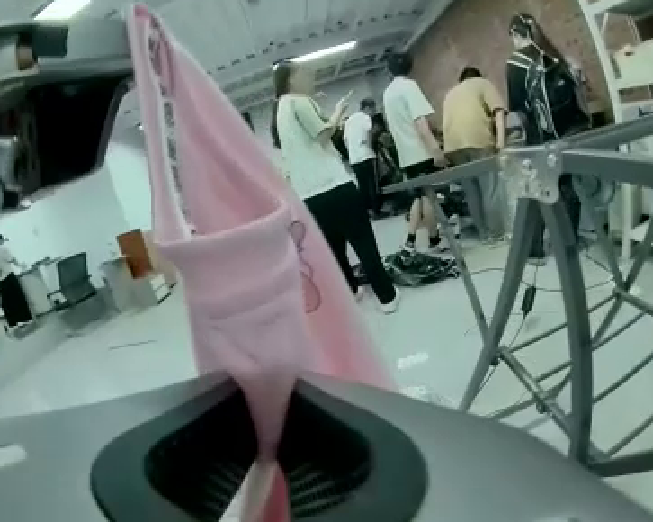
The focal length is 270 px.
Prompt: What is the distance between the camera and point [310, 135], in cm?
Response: around 144.1 cm

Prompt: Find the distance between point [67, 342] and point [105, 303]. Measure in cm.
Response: around 91.8 cm

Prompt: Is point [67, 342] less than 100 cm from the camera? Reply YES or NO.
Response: NO

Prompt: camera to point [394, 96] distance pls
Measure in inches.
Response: around 74.0 in

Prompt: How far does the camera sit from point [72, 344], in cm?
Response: around 225.0 cm

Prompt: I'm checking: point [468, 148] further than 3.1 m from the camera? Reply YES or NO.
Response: NO

